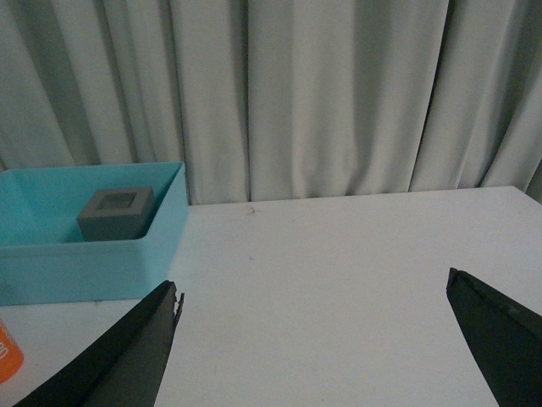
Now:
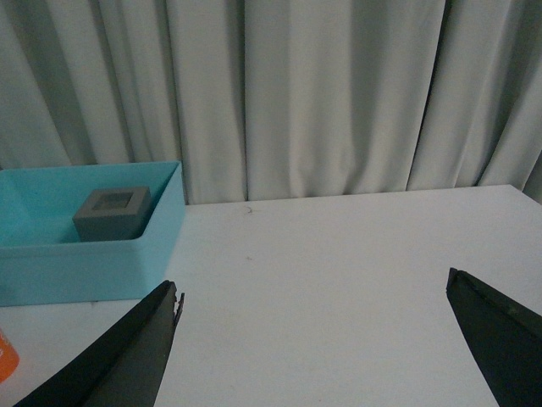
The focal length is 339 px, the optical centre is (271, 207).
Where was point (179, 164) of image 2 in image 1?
[182, 164]
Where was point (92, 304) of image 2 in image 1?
[96, 304]
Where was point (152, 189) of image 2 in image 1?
[156, 189]
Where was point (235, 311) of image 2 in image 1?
[238, 311]
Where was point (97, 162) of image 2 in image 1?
[101, 162]
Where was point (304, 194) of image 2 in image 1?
[306, 195]
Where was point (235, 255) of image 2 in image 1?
[238, 255]
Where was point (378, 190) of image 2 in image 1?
[381, 191]
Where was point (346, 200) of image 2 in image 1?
[349, 201]
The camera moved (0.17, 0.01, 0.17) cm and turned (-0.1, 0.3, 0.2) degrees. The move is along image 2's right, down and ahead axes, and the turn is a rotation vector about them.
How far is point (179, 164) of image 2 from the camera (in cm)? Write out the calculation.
Match in image 1: (182, 164)
Lens distortion: small
With the camera's turn undone = (182, 164) rotated by (0.1, -0.3, -0.2) degrees = (180, 164)
Parallax in x = 180 − 179 = 1 px, too small to triangulate
Depth ≈ 58.6 cm
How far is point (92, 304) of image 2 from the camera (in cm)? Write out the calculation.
Match in image 1: (96, 304)
Lens distortion: small
With the camera's turn undone = (96, 304) rotated by (0.1, -0.3, -0.2) degrees = (94, 304)
Parallax in x = 94 − 92 = 2 px, too small to triangulate
Depth ≈ 44.9 cm
